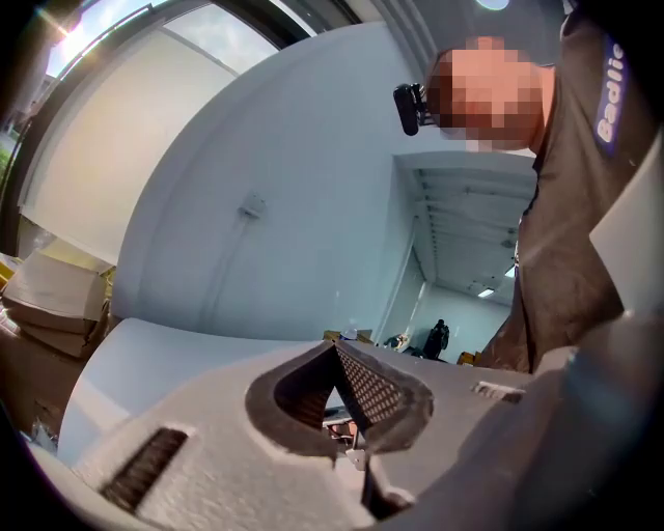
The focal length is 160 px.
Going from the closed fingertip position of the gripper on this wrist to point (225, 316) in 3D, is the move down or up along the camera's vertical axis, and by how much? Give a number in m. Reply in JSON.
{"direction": "down", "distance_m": 0.156}

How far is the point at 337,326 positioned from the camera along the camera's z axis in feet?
3.78

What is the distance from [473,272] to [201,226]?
14.138 ft

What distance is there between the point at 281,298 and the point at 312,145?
0.76m

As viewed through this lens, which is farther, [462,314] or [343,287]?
[462,314]

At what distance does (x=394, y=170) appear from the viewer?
4.180 ft

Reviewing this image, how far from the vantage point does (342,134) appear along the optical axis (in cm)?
75.2

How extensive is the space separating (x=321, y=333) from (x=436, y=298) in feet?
15.19

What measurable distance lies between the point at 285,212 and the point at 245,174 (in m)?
0.22

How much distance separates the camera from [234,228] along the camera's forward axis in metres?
0.51

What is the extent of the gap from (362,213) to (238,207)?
795 mm

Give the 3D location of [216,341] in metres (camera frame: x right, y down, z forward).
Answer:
(-0.384, 0.251, 0.414)

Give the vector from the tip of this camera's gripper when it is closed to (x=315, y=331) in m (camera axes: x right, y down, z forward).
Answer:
(-0.123, 0.380, 0.870)

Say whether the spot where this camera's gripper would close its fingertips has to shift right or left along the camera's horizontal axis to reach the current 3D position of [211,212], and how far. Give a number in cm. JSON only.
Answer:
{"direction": "left", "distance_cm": 42.3}

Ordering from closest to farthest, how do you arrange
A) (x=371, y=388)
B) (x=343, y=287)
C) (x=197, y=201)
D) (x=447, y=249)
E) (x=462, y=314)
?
(x=371, y=388) → (x=197, y=201) → (x=343, y=287) → (x=447, y=249) → (x=462, y=314)

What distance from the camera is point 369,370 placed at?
7.0 centimetres

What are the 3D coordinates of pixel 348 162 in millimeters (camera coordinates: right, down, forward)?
(87, -620, 837)

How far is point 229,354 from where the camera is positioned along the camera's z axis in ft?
1.30

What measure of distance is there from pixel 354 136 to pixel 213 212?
0.91m

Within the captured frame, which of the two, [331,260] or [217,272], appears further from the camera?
[331,260]

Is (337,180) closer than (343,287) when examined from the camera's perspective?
Yes

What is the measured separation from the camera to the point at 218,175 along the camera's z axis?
0.42 meters

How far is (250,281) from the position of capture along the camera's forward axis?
1.978 ft

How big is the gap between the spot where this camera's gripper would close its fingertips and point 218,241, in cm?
57.3

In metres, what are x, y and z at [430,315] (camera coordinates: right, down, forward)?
(2.958, 1.545, 4.242)

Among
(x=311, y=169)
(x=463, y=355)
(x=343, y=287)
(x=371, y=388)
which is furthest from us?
(x=463, y=355)

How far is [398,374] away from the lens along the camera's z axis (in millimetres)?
63
